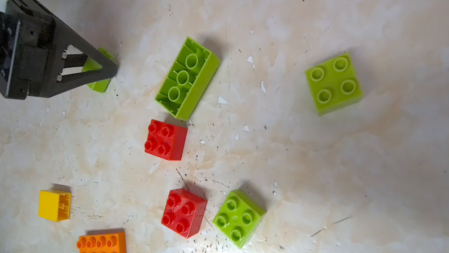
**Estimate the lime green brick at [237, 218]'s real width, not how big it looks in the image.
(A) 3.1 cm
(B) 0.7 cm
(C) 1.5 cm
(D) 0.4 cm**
A

